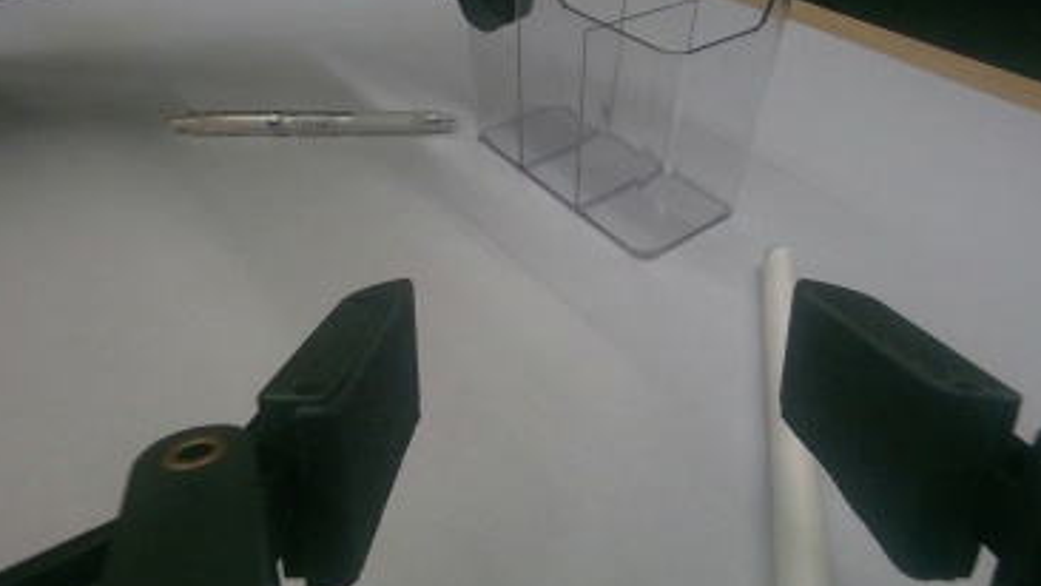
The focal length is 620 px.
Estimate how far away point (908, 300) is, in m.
0.238
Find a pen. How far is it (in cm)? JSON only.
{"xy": [251, 123], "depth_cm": 31.8}
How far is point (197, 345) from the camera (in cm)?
21.5
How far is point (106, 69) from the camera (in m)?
0.371
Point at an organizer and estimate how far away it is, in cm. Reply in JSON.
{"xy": [630, 64], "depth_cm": 20.6}
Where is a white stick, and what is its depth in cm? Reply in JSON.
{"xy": [800, 544], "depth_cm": 16.0}
